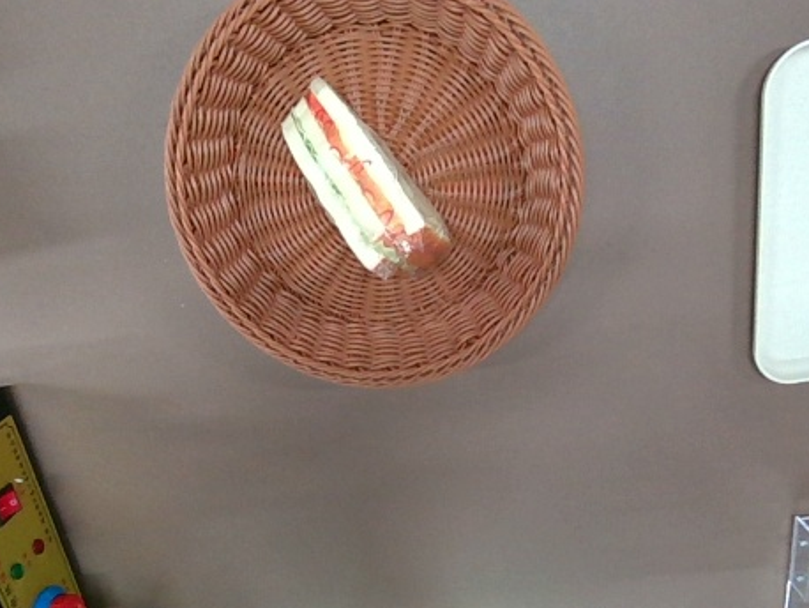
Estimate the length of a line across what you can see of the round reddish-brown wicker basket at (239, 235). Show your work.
Physical size ≈ 28.9 cm
Edge pixels: (166, 178), (582, 178)
Apparent size = 582 - 166 = 416 px
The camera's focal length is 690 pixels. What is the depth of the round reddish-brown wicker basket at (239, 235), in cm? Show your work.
Distance = focal length * physical size / apparent size = 690 * 28.9 / 416 = 47.9 cm
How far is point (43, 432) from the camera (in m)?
0.615
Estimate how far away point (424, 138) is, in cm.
50.0
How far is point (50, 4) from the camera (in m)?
0.481
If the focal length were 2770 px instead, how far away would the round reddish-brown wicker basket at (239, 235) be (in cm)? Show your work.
Distance = focal length * physical size / apparent size = 2770 * 28.9 / 416 = 192.4 cm
